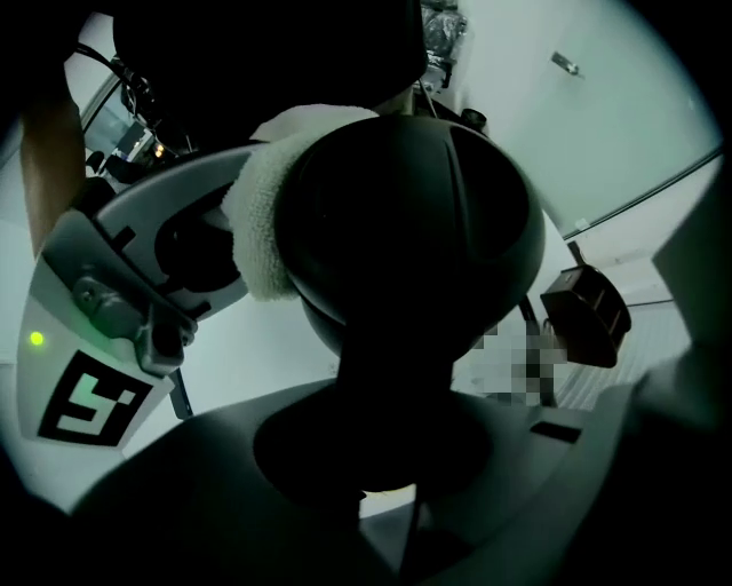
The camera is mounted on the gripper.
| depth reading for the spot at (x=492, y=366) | 9.2 inches |
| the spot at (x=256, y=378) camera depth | 10.3 inches |
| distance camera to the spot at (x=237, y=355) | 10.6 inches |
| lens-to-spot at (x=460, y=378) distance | 8.9 inches |
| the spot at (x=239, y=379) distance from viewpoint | 10.3 inches |
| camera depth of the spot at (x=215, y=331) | 11.0 inches |
